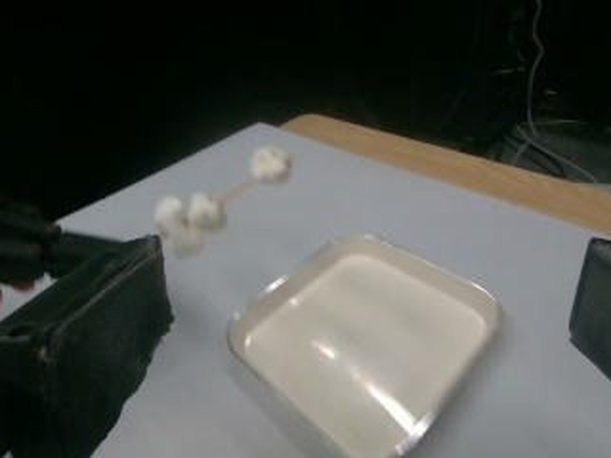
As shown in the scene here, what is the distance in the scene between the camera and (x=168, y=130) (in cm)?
97.0

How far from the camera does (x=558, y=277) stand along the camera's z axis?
304 millimetres

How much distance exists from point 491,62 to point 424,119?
0.297 m

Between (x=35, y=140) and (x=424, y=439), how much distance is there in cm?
83.0

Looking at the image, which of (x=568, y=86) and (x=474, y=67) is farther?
(x=568, y=86)

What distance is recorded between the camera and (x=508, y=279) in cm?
31.0

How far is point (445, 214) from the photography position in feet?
1.270

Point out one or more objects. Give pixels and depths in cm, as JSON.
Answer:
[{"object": "tray", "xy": [256, 331], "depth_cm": 31.2}]

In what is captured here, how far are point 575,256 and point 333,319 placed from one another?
199 millimetres

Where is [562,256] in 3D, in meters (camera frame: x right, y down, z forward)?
(0.205, 0.022, 0.319)

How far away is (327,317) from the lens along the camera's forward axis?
31.1cm

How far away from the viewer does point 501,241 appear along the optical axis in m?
0.346

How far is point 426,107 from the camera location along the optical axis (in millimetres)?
1511

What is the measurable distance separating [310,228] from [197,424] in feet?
0.667

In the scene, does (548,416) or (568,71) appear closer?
(548,416)

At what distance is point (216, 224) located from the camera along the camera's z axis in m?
0.222

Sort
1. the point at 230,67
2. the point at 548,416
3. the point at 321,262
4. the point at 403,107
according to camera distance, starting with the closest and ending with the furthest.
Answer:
the point at 548,416 < the point at 321,262 < the point at 230,67 < the point at 403,107

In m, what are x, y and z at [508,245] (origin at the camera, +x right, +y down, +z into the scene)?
(0.171, 0.014, 0.340)
